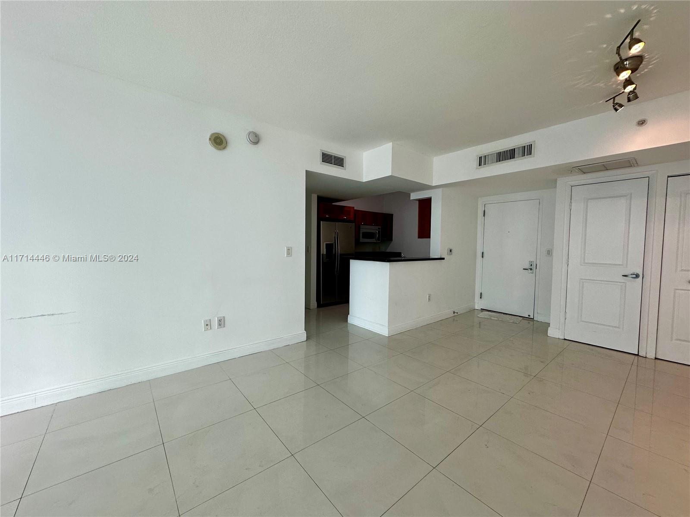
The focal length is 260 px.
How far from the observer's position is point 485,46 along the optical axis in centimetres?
179

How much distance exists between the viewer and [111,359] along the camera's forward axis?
223cm

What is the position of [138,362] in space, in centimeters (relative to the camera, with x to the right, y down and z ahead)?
(-183, 92, 235)

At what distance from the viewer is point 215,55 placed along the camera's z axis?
1.91 m

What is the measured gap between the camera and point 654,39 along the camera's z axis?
1.72 m

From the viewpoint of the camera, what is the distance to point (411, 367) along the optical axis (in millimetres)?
2684

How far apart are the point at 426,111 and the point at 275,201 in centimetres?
186

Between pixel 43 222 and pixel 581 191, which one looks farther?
pixel 581 191

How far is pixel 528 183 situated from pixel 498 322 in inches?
86.2

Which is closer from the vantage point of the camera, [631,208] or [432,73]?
[432,73]

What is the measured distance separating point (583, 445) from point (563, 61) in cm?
260

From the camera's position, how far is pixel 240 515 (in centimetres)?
120

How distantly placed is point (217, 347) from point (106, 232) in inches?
56.6

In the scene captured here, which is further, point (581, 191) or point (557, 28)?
point (581, 191)

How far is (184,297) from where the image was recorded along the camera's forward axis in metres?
2.55

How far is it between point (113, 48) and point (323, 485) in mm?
3074

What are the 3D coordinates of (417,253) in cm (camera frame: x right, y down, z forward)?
(177, -13, 644)

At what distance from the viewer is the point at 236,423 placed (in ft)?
5.98

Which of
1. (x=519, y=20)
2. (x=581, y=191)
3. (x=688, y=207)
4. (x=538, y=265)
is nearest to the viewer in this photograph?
(x=519, y=20)

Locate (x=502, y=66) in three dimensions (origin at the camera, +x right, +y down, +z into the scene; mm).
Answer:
(1180, -1439, 1987)

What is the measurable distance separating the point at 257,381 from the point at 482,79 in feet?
10.5

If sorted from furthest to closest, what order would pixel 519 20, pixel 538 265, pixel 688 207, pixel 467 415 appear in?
pixel 538 265
pixel 688 207
pixel 467 415
pixel 519 20

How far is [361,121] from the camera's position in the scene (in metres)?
2.88
